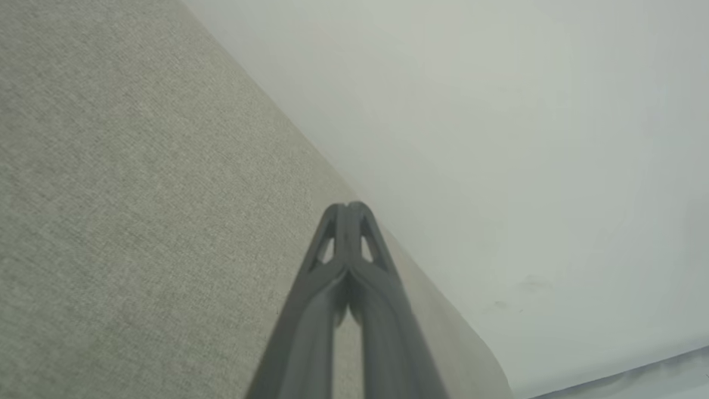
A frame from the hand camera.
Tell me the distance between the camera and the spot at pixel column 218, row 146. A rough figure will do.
Maybe 28 cm.

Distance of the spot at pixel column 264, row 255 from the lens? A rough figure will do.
About 26 cm.

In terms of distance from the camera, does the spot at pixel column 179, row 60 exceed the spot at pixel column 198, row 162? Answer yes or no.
Yes

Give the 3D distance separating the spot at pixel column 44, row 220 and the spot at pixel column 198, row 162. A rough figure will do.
Looks like 10 cm.

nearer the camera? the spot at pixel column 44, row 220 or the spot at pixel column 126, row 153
Looks like the spot at pixel column 44, row 220.

